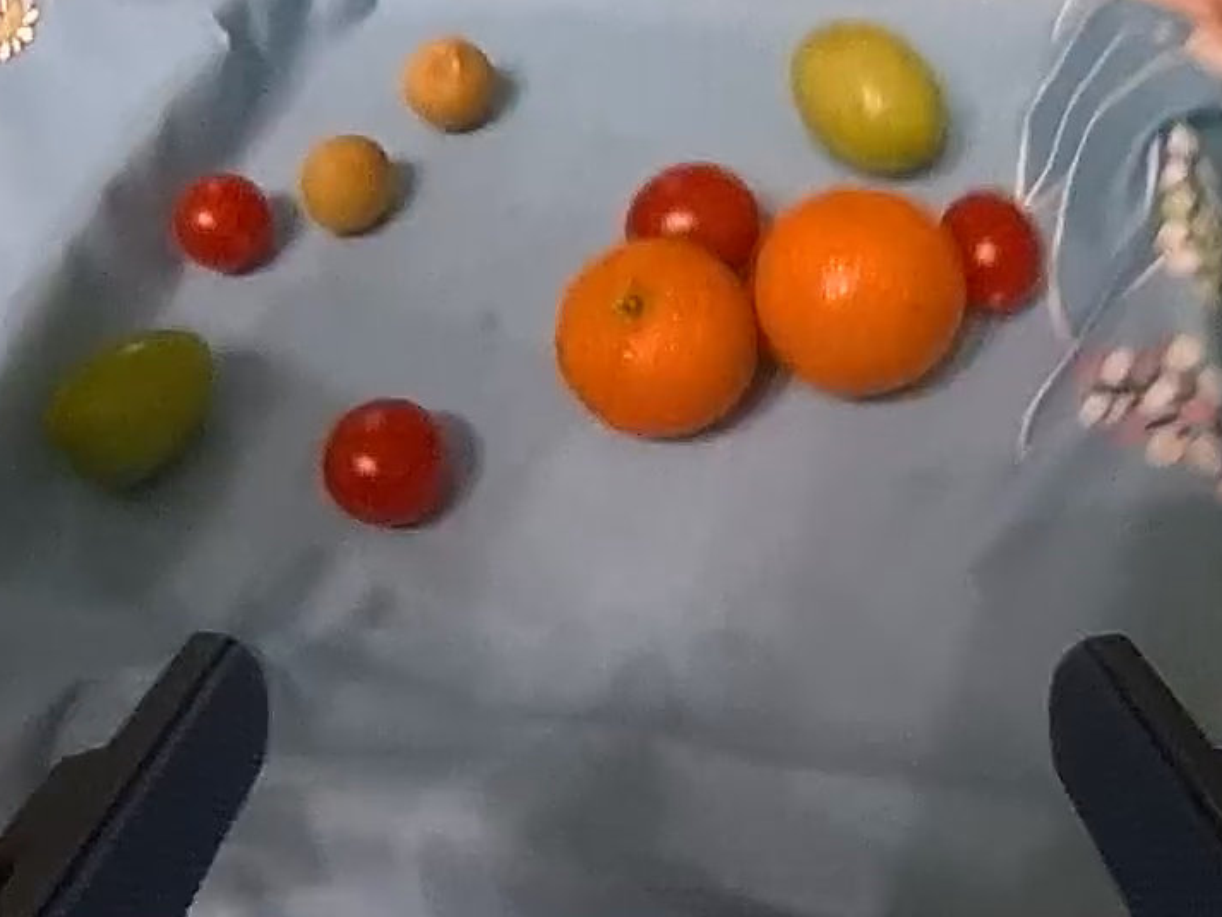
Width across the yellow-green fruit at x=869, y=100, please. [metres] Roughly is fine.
That'd be about 0.05 metres.
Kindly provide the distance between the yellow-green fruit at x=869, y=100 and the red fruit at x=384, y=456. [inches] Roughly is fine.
Close to 6 inches.
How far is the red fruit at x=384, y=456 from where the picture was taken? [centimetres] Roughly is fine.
Approximately 22 centimetres.
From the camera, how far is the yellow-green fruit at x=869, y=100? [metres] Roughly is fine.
Estimated at 0.26 metres.
